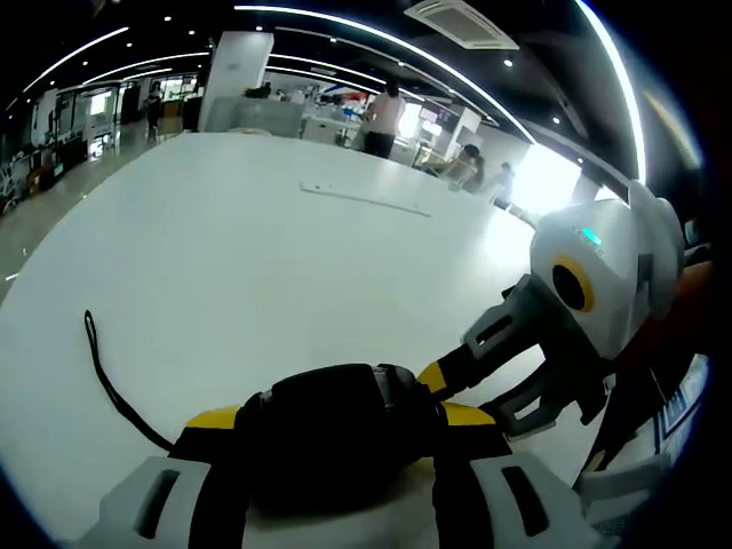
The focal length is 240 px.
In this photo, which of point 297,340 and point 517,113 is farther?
point 517,113

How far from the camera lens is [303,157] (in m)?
0.601

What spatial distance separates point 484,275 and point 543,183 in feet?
17.794

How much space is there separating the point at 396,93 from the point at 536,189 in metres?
3.805

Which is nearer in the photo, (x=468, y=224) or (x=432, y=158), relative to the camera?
(x=468, y=224)

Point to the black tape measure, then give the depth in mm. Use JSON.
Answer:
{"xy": [344, 440], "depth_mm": 64}

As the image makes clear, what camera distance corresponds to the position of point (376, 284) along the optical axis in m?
0.266

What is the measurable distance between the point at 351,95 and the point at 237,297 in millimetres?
6020

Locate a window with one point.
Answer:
[549, 180]

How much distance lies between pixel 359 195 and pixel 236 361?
41.3 centimetres

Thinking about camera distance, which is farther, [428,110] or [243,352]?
[428,110]

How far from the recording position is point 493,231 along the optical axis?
68.7 centimetres

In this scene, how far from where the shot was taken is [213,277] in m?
0.198

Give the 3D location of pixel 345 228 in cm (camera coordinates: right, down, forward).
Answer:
(-0.9, -8.8, 34.0)

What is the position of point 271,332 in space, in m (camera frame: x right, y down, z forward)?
(-0.062, 0.033, 0.179)

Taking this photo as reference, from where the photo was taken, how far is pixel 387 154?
253.1 cm

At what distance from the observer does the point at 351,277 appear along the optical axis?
260mm

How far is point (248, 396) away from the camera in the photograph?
0.448 ft

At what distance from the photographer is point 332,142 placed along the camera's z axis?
8.471 ft
